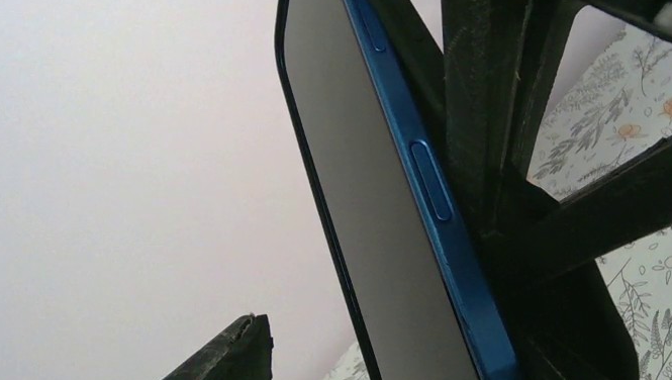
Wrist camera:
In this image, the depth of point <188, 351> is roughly 43.3 cm.
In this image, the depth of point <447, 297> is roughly 8.3 cm.
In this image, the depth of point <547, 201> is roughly 8.4 cm.
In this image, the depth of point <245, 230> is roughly 39.9 cm.
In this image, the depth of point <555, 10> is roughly 8.1 cm.
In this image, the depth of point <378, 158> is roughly 10.3 cm.
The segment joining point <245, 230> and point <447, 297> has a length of 33.2 cm.
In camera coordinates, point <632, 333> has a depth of 25.6 cm.
